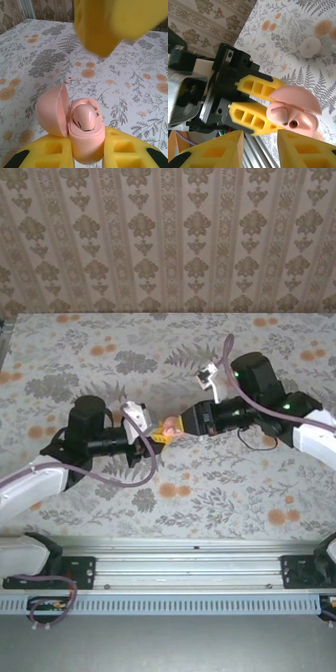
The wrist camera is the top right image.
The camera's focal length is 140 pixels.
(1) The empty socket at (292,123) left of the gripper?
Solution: no
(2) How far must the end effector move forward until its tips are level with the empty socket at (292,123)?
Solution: about 2.9 cm
